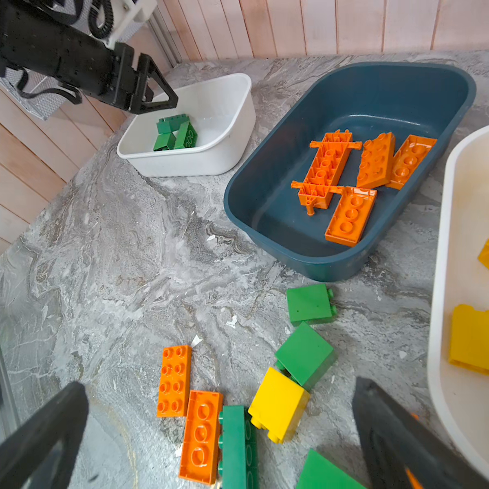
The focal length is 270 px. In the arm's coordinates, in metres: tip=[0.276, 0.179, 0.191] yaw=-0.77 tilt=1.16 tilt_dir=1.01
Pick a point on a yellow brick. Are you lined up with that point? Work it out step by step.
Yellow brick: at (280, 399)
Where the gripper would land if it went straight down: (305, 431)
Error right in the image ≈ -0.010 m
Error up in the image ≈ 0.019 m
Image right, in the arm's axes = (cos(yaw), sin(yaw)) = (cos(-0.77), sin(-0.77)) = (0.718, -0.696)
Image up, in the arm's axes = (-sin(yaw), cos(yaw)) = (0.696, 0.718)
Move = error right × image right + error up × image up = -0.010 × (0.718, -0.696) + 0.019 × (0.696, 0.718) = (0.006, 0.021) m
Target = tip + move = (0.276, 0.179) + (0.006, 0.021) = (0.282, 0.200) m
Distance to move = √(0.006² + 0.021²) = 0.022 m
Lined up (within 0.02 m)? 0.022 ≥ 0.02, so no
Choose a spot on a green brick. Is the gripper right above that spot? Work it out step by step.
Green brick: at (310, 308)
Where the gripper would land if it went straight down: (305, 431)
Error right in the image ≈ 0.025 m
Error up in the image ≈ 0.090 m
Image right, in the arm's axes = (cos(yaw), sin(yaw)) = (cos(-0.77), sin(-0.77)) = (0.718, -0.696)
Image up, in the arm's axes = (-sin(yaw), cos(yaw)) = (0.696, 0.718)
Move = error right × image right + error up × image up = 0.025 × (0.718, -0.696) + 0.090 × (0.696, 0.718) = (0.081, 0.047) m
Target = tip + move = (0.276, 0.179) + (0.081, 0.047) = (0.357, 0.226) m
Distance to move = √(0.081² + 0.047²) = 0.094 m
Lined up (within 0.02 m)? 0.094 ≥ 0.02, so no
